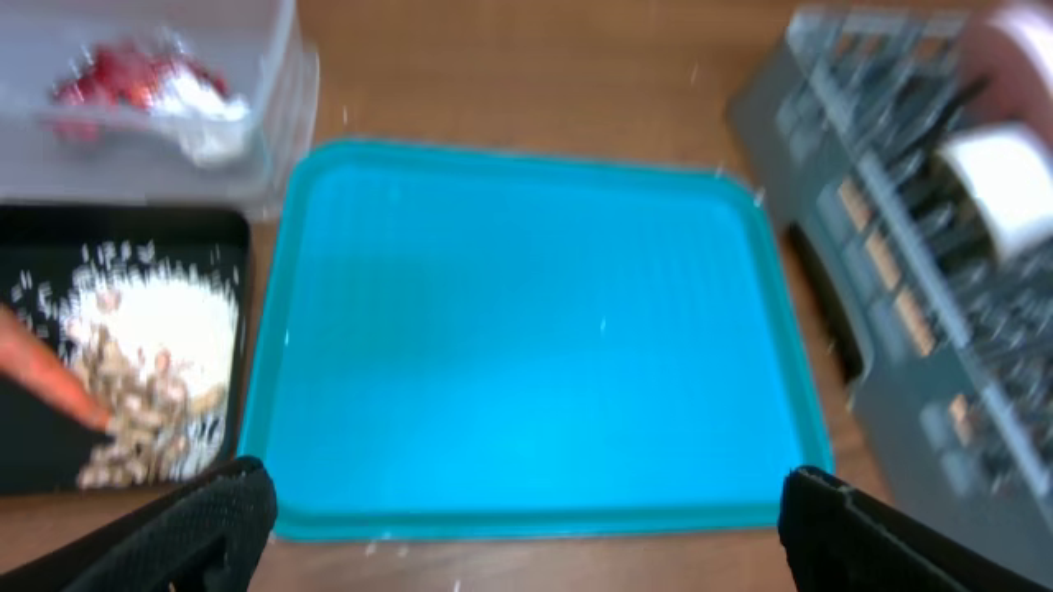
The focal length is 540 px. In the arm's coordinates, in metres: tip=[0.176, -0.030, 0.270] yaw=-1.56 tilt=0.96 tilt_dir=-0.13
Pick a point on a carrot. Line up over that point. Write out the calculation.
Carrot: pixel (30, 362)
Spot straight below the gripper: (437, 554)
Error right in the image ≈ -0.251 m
Error up in the image ≈ 0.096 m
Image right, in the arm's axes = (cos(yaw), sin(yaw)) = (cos(-1.56), sin(-1.56)) = (0.011, -1.000)
Image up, in the arm's axes = (-sin(yaw), cos(yaw)) = (1.000, 0.011)
Move = error right * image right + error up * image up = -0.251 * (0.011, -1.000) + 0.096 * (1.000, 0.011) = (0.093, 0.252) m
New position = tip + move = (0.176, -0.030) + (0.093, 0.252) = (0.269, 0.222) m
Length of the move = sqrt(0.093^2 + 0.252^2) = 0.269 m
Lined up already (within 0.02 m)? 0.269 >= 0.02, so no
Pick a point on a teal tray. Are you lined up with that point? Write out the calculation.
Teal tray: pixel (532, 379)
Spot straight below the gripper: (437, 554)
Error right in the image ≈ 0.057 m
Error up in the image ≈ 0.118 m
Image right, in the arm's axes = (cos(yaw), sin(yaw)) = (cos(-1.56), sin(-1.56)) = (0.011, -1.000)
Image up, in the arm's axes = (-sin(yaw), cos(yaw)) = (1.000, 0.011)
Move = error right * image right + error up * image up = 0.057 * (0.011, -1.000) + 0.118 * (1.000, 0.011) = (0.119, -0.056) m
New position = tip + move = (0.176, -0.030) + (0.119, -0.056) = (0.295, -0.086) m
Length of the move = sqrt(0.119^2 + (-0.056)^2) = 0.132 m
Lined up (within 0.02 m)? 0.132 >= 0.02, so no
